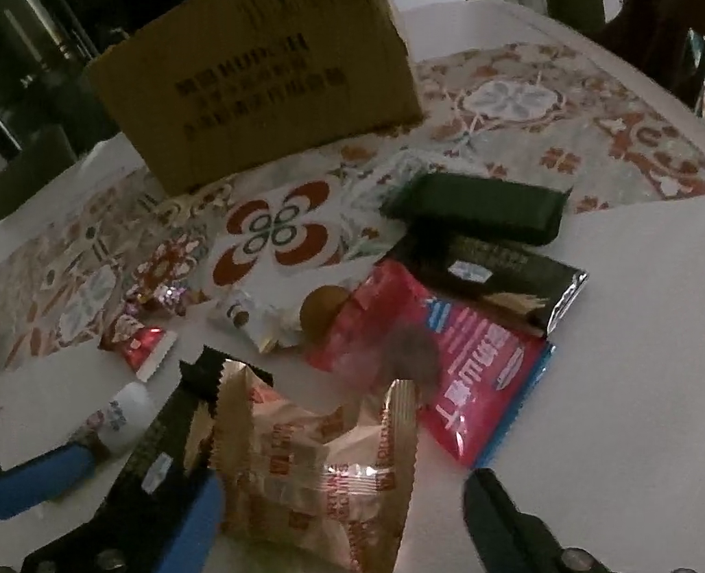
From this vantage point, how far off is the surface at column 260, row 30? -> 24.2 centimeters
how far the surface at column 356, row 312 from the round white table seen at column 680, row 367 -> 13.3 centimeters
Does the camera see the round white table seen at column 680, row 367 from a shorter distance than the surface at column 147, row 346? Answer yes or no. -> yes
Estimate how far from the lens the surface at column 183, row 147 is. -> 31.5 centimeters
